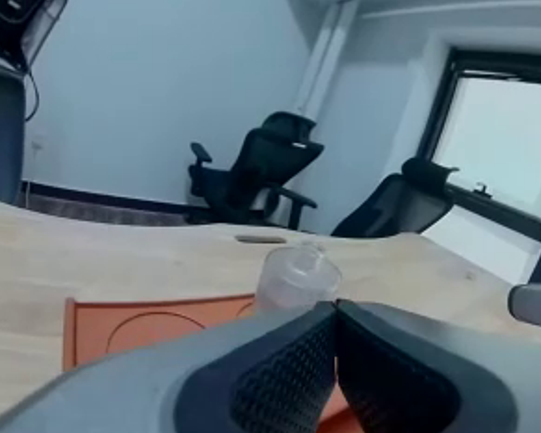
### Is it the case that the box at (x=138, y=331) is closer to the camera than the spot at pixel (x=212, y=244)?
Yes

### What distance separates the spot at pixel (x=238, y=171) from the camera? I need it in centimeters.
148.9

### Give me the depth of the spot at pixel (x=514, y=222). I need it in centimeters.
108.9

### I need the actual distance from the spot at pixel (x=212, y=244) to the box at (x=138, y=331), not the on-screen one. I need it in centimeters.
31.1

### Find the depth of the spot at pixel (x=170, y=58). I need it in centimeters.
168.4

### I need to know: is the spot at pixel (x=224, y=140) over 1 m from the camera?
Yes

